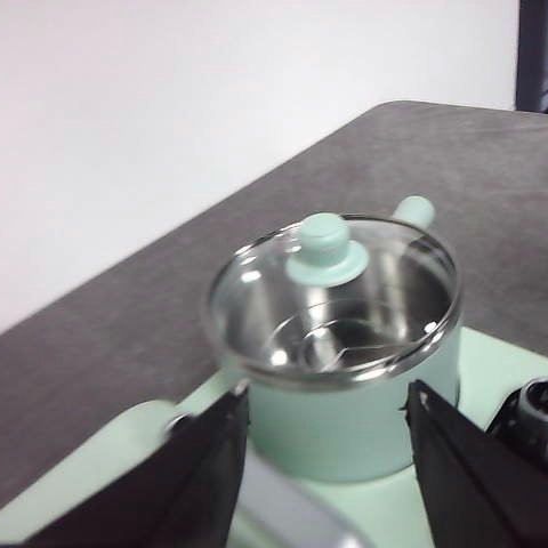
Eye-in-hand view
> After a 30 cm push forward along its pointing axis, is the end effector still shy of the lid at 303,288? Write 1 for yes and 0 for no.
0
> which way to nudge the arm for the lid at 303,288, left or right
left
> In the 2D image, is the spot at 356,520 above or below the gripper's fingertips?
below
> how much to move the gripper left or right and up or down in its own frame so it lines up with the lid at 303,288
1.7 cm to the left, then 5.5 cm down
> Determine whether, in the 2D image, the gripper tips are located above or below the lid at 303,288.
below
